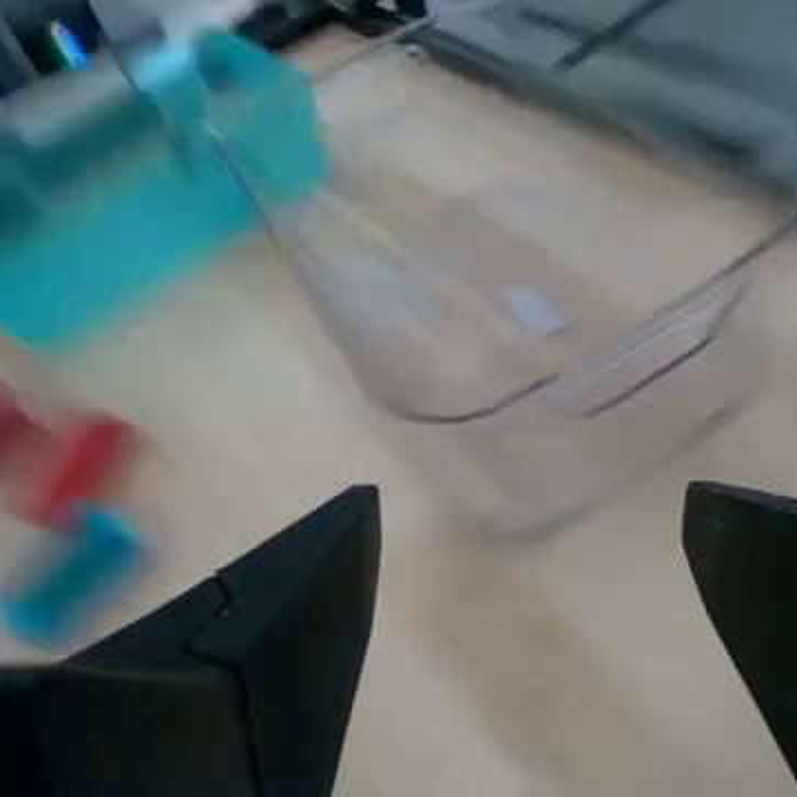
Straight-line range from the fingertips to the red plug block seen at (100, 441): 341 mm.
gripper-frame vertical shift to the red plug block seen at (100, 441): 101 mm down.
